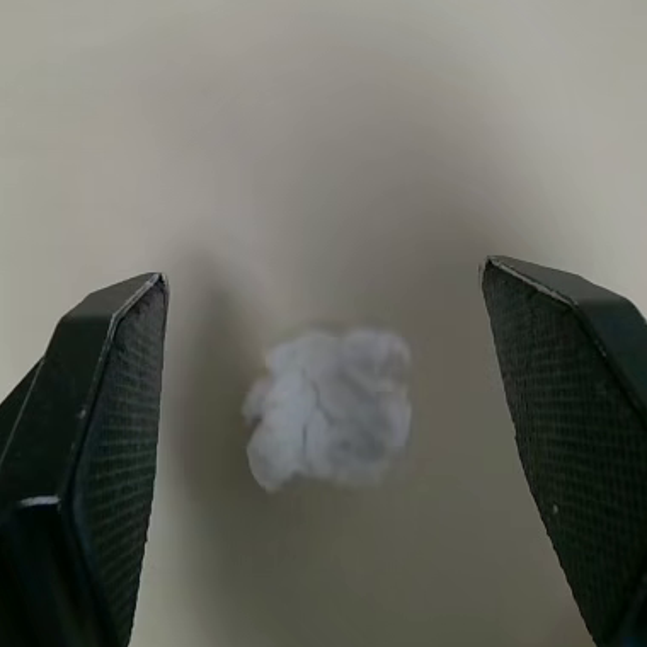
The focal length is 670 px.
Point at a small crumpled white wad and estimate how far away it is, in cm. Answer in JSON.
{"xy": [332, 406], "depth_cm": 12.3}
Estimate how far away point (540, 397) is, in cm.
8.0
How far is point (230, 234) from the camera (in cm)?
13.6
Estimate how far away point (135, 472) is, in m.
0.07
